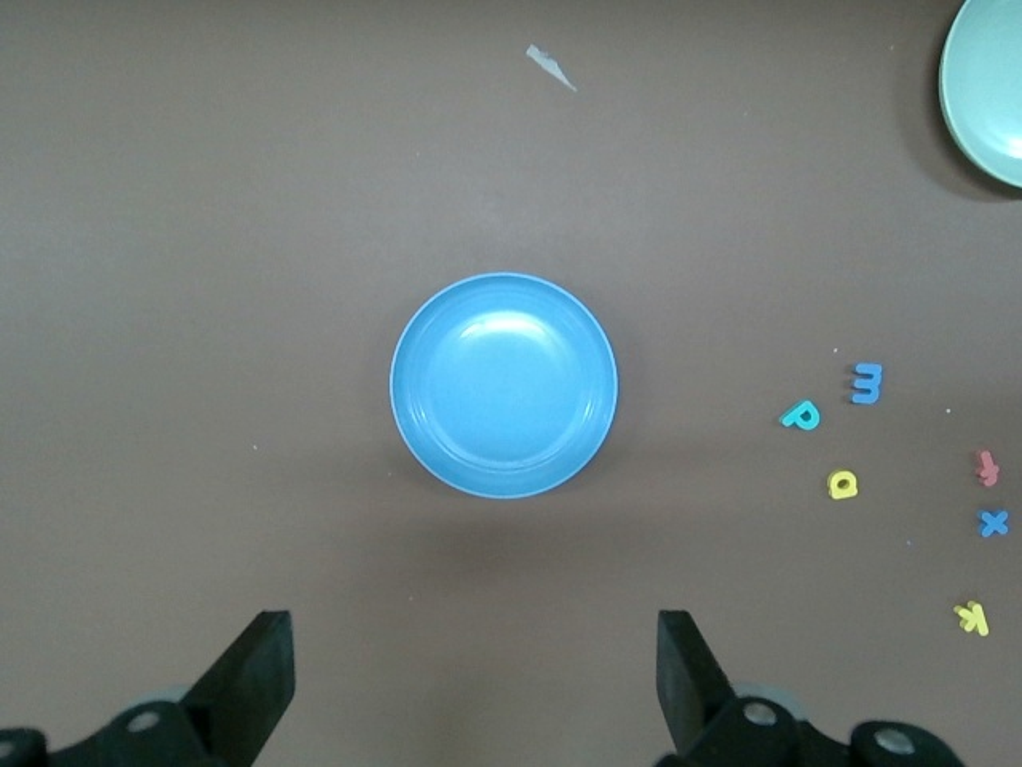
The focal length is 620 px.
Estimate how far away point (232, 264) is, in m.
0.549
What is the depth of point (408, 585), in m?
0.584
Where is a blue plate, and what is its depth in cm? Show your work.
Position in the image: (502, 371)
Edge pixels: (390, 385), (617, 385)
Size in the image = 617 - 390 = 227 px
Actual size: about 19.8 cm
Distance = focal length * actual size / size in the image = 620 * 19.8 / 227 = 54.1 cm
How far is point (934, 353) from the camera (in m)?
0.561
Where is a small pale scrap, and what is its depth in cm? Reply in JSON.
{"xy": [540, 56], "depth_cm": 53.0}
